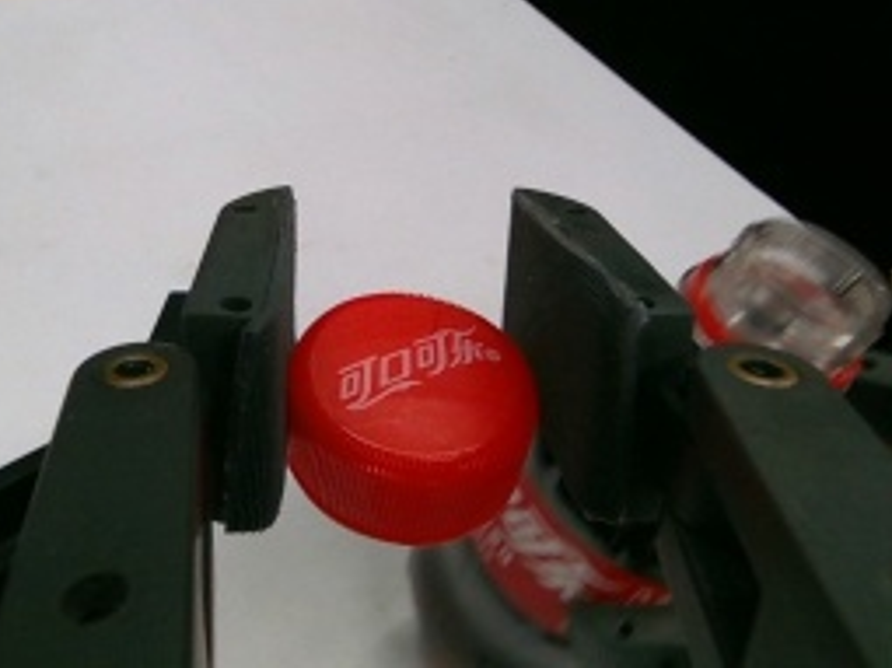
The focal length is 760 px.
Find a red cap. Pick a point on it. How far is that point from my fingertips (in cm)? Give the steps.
Where the fingertips would meet: pixel (414, 299), depth ≈ 11.4 cm
Red cap: pixel (407, 375), depth ≈ 9.2 cm
Ahead = object depth - fingertip depth = 9.2 - 11.4 = -2.2 cm
Right of the fingertips ≈ -0.3 cm
Down from the fingertips ≈ 0.8 cm
Distance = √(ahead² + right² + down²) = √((-2.2)² + (-0.3)² + 0.8²) = 2.4 cm
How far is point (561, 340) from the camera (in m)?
0.093
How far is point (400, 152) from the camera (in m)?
0.425
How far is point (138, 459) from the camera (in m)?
0.061
